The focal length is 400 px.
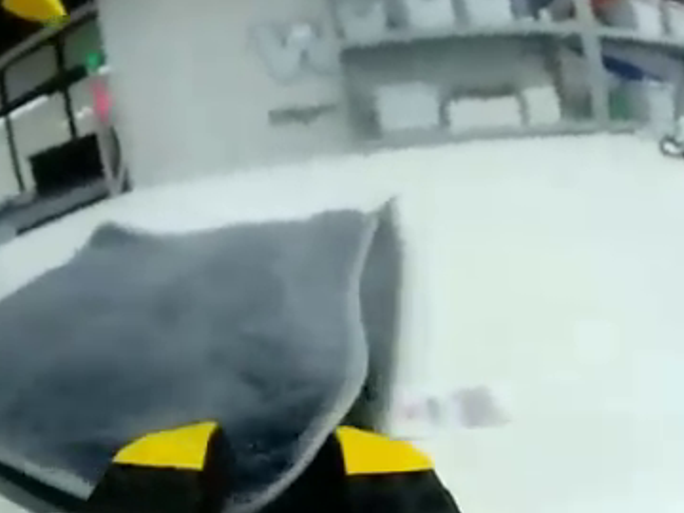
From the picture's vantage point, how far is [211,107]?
103.22 inches

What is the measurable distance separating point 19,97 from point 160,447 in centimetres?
477.2

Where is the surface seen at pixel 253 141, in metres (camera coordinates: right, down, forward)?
(-0.605, -0.813, 2.713)

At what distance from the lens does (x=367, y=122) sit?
2.43 meters

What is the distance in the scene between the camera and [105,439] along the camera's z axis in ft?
0.39

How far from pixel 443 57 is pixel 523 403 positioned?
8.973 feet

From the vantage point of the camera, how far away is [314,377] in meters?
0.15

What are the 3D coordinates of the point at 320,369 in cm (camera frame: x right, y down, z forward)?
(-0.8, 4.4, 15.3)

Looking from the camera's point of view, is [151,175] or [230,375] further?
[151,175]

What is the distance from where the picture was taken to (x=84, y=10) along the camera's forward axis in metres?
2.60

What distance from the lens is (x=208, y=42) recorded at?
245.9 centimetres

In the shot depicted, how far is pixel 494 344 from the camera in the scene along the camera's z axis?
182mm

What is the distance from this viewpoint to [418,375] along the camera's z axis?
172 mm

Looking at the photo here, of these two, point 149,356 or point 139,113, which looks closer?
point 149,356

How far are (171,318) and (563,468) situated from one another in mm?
214

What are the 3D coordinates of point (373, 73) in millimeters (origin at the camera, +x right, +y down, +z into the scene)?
(248, -1208, 2492)

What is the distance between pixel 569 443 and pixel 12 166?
4.99 meters

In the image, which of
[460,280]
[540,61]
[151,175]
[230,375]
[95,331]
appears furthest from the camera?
[151,175]

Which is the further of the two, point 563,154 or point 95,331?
point 563,154

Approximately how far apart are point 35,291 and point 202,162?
8.735 feet

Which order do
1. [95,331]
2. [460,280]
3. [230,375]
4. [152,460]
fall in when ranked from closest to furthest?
1. [152,460]
2. [230,375]
3. [95,331]
4. [460,280]

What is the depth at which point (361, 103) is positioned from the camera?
2417 mm

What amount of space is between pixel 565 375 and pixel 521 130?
2347 mm
